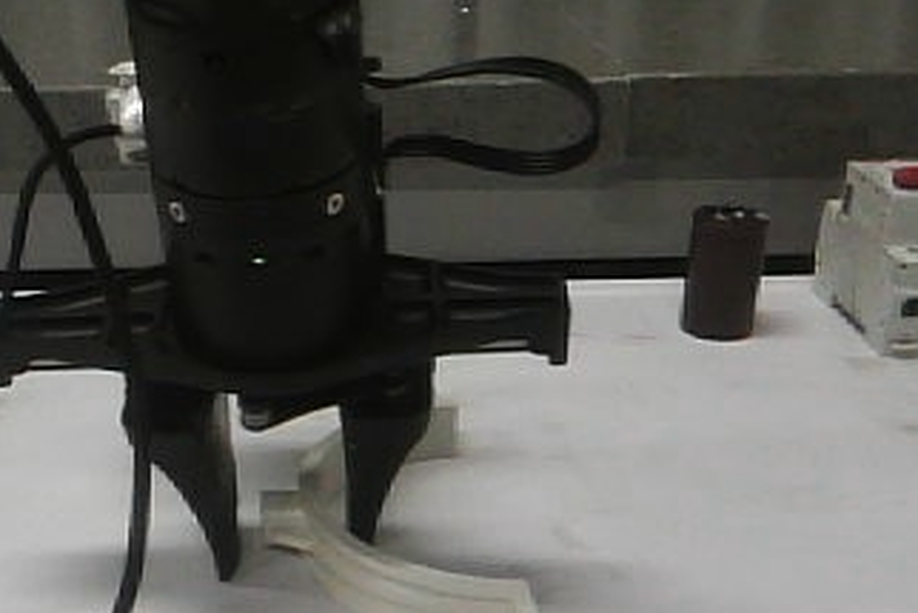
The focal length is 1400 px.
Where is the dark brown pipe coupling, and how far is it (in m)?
(728, 243), 0.574 m
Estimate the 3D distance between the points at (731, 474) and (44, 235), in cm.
33.1
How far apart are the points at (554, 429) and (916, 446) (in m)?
0.128
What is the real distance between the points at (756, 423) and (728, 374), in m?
0.044
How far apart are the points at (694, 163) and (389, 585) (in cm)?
32.2
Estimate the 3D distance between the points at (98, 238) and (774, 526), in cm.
33.8
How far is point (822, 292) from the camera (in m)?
0.624
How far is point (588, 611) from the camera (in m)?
0.415
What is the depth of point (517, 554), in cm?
44.4
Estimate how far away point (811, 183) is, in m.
0.652
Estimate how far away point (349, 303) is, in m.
0.369
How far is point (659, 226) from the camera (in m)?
0.656
